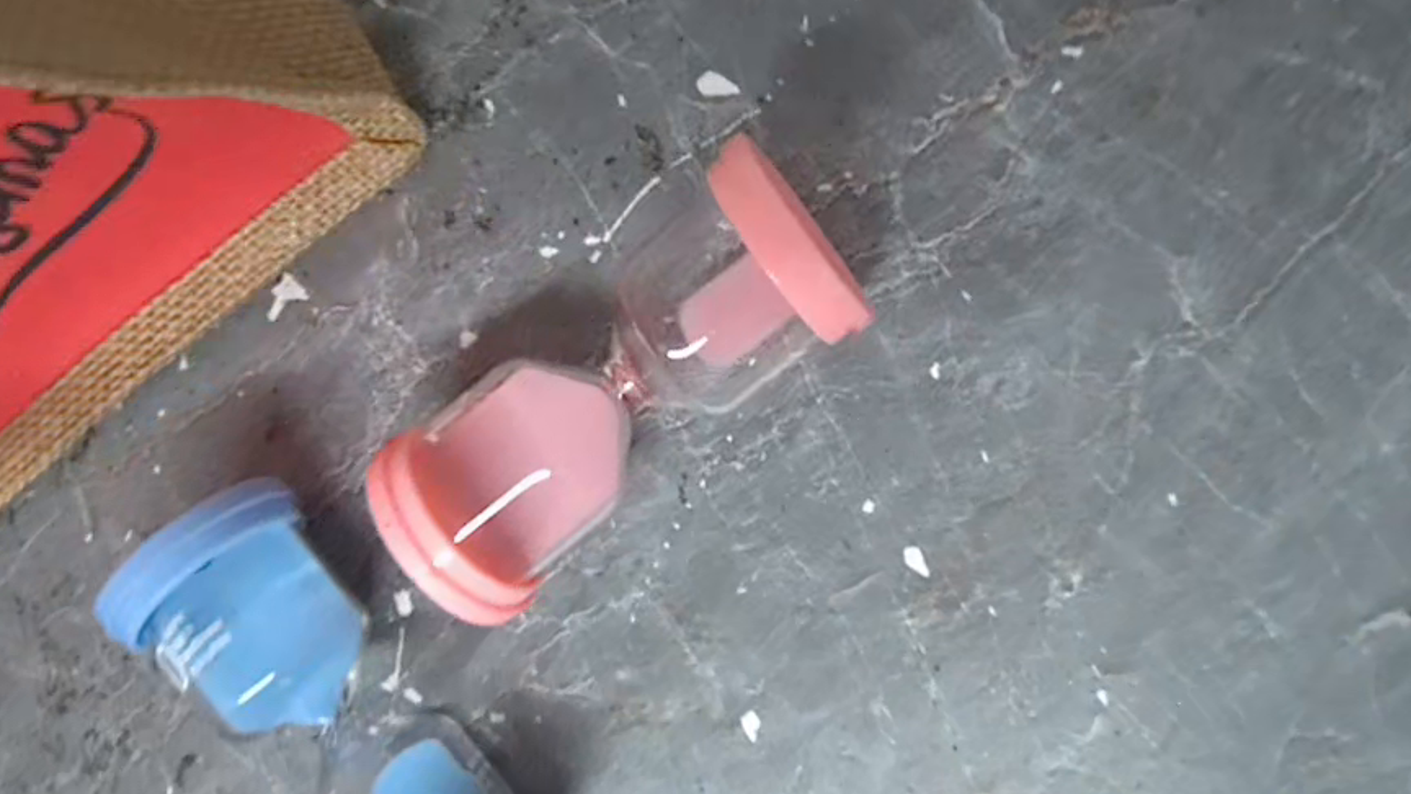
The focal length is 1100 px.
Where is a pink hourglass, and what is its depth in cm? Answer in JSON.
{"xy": [464, 499], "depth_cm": 21.6}
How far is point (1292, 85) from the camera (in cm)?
22.3
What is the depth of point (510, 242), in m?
0.250
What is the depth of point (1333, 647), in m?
0.226
